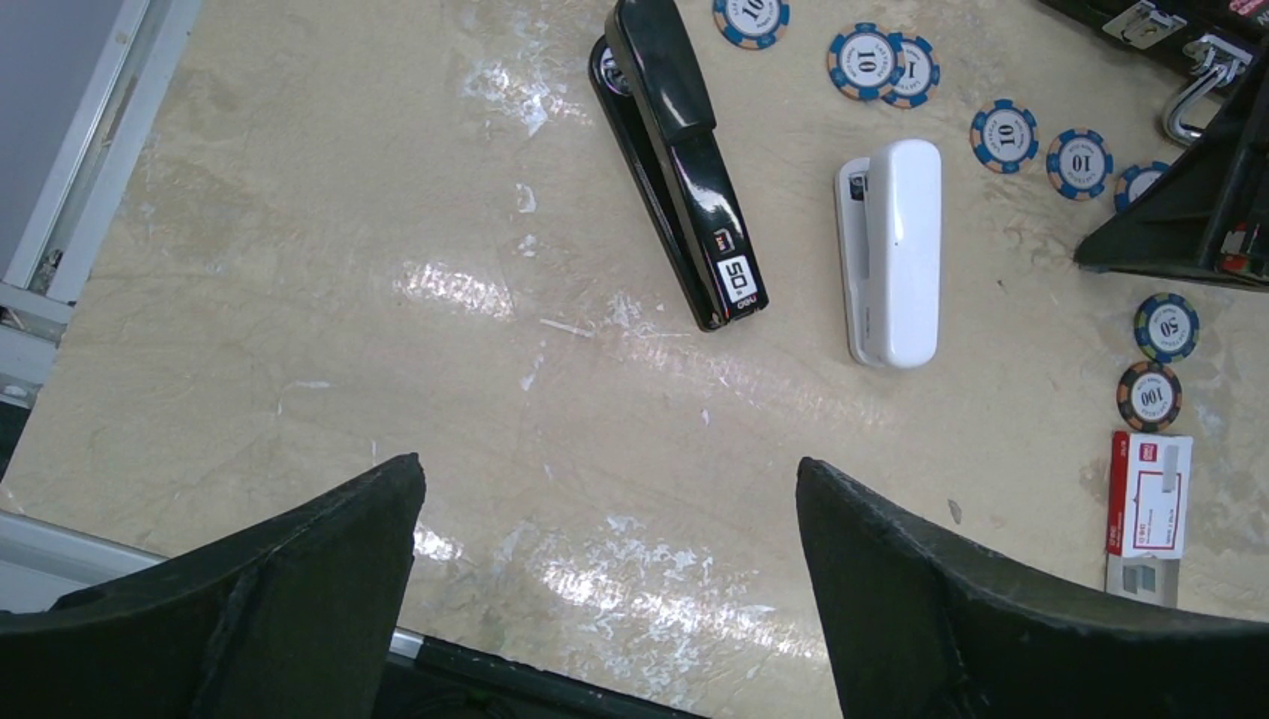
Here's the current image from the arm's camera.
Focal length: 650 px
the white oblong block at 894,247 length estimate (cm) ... 9.9
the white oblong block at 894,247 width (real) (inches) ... 2.0
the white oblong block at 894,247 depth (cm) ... 28.9
